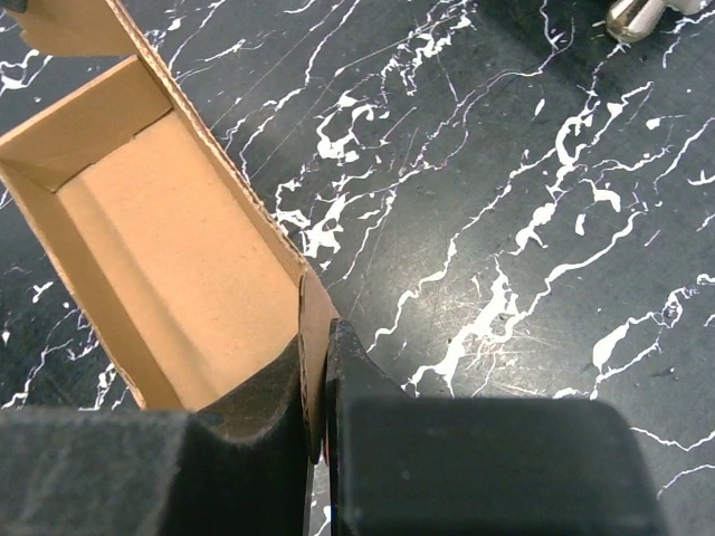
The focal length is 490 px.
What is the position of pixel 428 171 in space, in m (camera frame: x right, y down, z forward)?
(0.039, -0.054, 0.271)

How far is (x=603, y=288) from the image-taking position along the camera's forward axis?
25.1cm

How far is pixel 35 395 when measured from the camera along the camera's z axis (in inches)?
10.97

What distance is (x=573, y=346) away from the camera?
0.249 m

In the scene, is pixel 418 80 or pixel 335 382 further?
pixel 418 80

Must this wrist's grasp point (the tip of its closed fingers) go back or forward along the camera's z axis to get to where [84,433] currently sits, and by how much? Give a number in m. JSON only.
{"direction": "back", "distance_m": 0.118}

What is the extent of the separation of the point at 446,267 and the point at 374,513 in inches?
9.41

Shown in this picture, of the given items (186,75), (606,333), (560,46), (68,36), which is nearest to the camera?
(68,36)

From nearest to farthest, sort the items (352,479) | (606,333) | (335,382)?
(352,479) < (335,382) < (606,333)

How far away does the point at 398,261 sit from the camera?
0.266 metres

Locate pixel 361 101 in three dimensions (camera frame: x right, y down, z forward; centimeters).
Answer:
(0.2, -9.7, 28.2)

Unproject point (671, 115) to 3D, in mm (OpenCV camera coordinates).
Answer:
(168, -82, 260)

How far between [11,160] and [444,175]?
22.7cm

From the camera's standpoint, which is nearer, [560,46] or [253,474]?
[253,474]

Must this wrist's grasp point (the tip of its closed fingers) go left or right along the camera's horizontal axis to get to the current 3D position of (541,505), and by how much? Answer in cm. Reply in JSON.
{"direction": "right", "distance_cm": 2.1}

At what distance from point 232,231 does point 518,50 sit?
19.2cm

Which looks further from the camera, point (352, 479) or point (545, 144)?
point (545, 144)

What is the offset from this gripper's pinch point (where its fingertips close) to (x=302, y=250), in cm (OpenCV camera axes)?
(-2.1, -2.9, 12.4)

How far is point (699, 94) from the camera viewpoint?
26.0 centimetres

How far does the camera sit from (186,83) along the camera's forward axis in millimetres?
297

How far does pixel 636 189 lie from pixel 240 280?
0.717 feet

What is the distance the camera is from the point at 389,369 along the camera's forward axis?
0.846ft

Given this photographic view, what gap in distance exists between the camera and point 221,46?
298 millimetres

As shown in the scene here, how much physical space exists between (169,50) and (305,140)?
0.359ft

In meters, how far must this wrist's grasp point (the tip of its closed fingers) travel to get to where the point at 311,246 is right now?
0.128

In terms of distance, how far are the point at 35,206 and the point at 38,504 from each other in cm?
27.1

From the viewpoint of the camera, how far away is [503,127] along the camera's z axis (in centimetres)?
27.0
